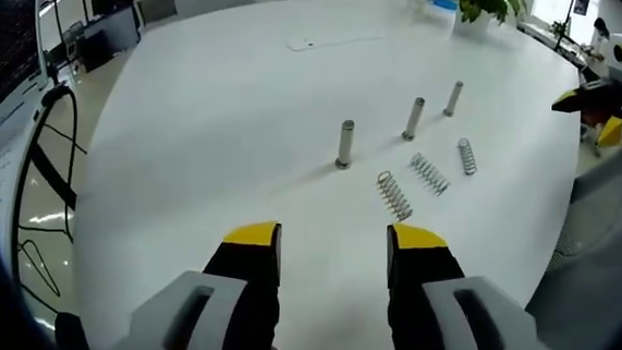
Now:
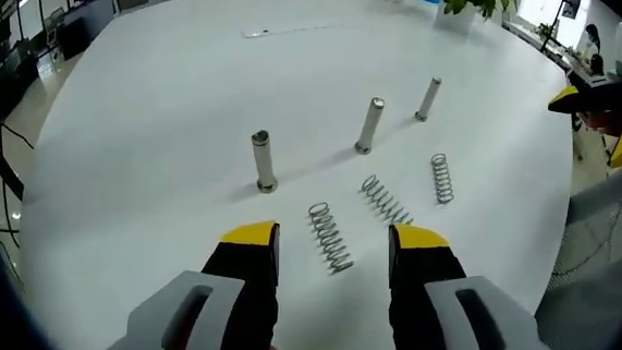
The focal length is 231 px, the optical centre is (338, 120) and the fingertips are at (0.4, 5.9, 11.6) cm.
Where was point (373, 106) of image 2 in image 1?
[416, 104]
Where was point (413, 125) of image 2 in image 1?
[442, 120]
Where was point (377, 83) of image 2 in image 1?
[412, 87]
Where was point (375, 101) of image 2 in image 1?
[418, 100]
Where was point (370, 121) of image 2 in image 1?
[414, 116]
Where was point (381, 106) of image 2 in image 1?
[422, 104]
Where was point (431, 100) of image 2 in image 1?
[456, 100]
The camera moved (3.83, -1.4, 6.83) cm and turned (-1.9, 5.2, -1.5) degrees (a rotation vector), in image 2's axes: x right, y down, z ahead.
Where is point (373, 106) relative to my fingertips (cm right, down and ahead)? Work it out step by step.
Same point in image 1: (416, 104)
Lens distortion: too large to triangulate
Estimated depth ~ 18.7 cm
Right of the camera = (x - centre x) * depth / focal length = (373 - 338) * 18.7 / 231 = 2.8 cm
Down from the camera = (y - centre y) * depth / focal length = (106 - 120) * 18.7 / 231 = -1.1 cm
From the fingertips = (right, down, depth) - fingertips = (2.8, -1.1, 18.7) - (0.4, 5.9, 11.6) = (2.4, -7.0, 7.1) cm
Between the fingers? no
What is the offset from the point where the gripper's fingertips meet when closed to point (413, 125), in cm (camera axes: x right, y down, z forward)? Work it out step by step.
Same point in image 1: (442, 120)
Lens distortion: too large to triangulate
Estimated depth ~ 26.6 cm
Right of the camera ~ 8.9 cm
Down from the camera ~ 0.6 cm
From the fingertips = (right, down, depth) - fingertips = (8.9, 0.6, 26.6) - (0.4, 5.9, 11.6) = (8.5, -5.3, 15.0) cm
Between the fingers? no
